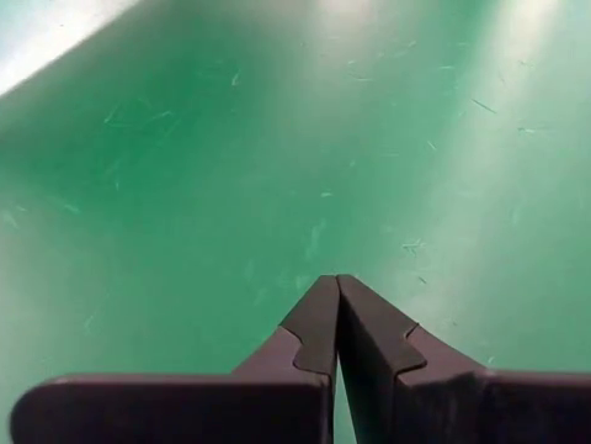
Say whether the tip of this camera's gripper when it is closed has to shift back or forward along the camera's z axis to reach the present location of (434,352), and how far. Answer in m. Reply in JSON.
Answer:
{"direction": "back", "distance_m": 0.046}

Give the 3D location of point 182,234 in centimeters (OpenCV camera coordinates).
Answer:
(-5.2, 0.6, 18.5)

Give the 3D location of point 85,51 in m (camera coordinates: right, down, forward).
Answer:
(-0.147, -0.120, 0.282)

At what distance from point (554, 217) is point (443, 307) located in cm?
7.0

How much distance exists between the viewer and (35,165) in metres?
0.219

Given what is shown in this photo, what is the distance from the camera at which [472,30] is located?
0.262 metres

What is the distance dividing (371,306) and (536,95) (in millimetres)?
203

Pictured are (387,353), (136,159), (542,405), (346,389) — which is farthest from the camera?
(136,159)

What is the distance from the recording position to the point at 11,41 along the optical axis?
297 millimetres

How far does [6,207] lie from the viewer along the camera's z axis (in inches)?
8.00

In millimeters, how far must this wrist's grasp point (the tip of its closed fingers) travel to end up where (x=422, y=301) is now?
63

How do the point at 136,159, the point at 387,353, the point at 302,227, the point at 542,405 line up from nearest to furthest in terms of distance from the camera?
the point at 542,405 → the point at 387,353 → the point at 302,227 → the point at 136,159

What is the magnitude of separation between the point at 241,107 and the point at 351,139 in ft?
0.225

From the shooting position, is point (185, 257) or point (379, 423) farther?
point (185, 257)

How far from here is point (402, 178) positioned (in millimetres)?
194

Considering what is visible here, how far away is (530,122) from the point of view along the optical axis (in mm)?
209

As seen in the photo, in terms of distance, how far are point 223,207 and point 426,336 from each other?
0.456 ft

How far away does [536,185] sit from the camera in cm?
18.5

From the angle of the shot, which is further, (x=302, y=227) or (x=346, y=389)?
(x=302, y=227)

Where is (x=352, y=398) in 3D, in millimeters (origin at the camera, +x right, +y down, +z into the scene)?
(12, 38, 84)

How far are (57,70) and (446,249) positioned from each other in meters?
0.271

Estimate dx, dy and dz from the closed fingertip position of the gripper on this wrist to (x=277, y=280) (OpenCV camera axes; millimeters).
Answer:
(-20, 4, 59)

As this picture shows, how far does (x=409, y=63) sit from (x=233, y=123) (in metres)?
0.116

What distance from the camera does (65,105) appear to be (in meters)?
0.248

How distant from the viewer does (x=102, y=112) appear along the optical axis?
24.1 centimetres

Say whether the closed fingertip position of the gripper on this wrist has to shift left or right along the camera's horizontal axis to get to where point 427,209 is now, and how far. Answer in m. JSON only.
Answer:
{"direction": "right", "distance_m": 0.049}
